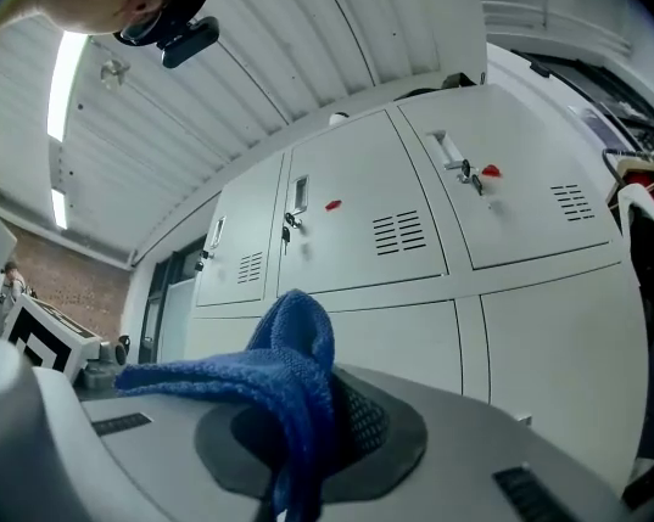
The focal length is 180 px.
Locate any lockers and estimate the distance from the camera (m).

413,246, 0.239 metres

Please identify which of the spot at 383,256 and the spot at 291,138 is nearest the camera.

the spot at 383,256

